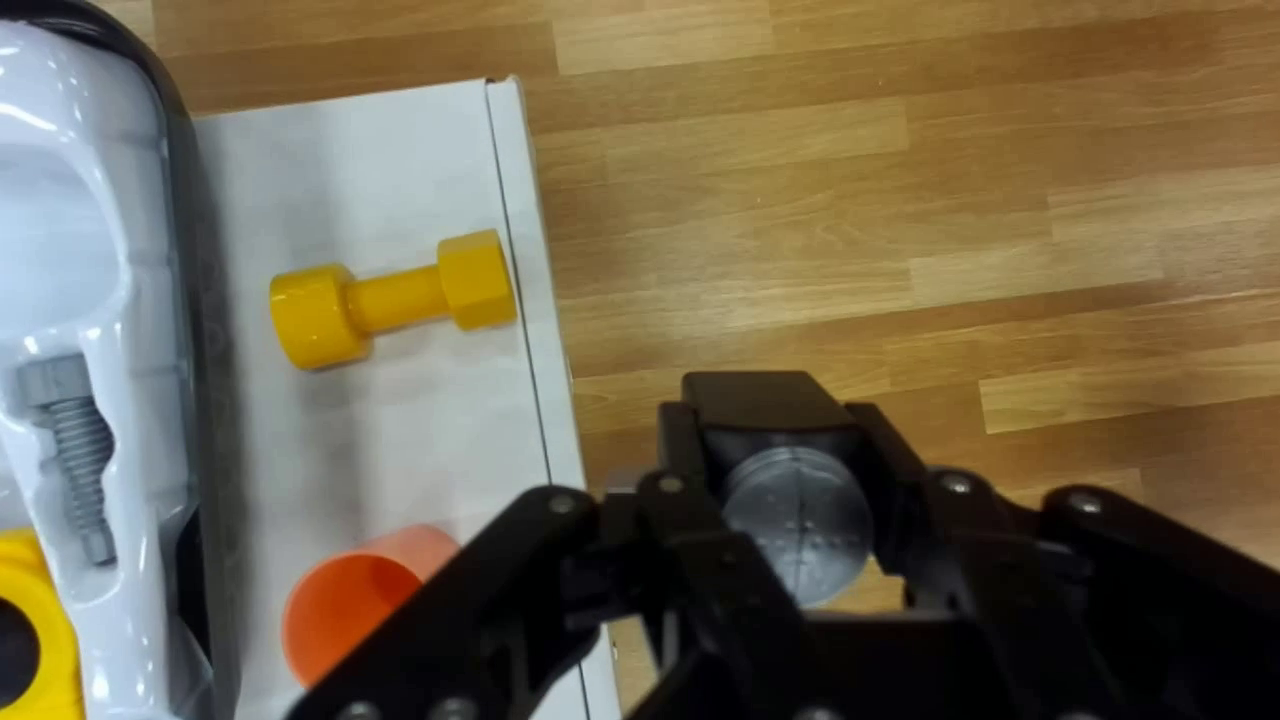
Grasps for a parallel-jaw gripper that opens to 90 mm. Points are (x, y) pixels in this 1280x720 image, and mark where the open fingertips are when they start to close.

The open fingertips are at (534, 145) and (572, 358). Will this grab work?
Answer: No

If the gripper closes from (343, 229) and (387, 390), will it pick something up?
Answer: Yes

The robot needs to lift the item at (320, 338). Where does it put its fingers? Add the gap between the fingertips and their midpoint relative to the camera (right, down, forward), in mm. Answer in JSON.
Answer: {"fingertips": [[392, 243], [422, 358]], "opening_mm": 37, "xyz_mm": [-73, -20, 231]}

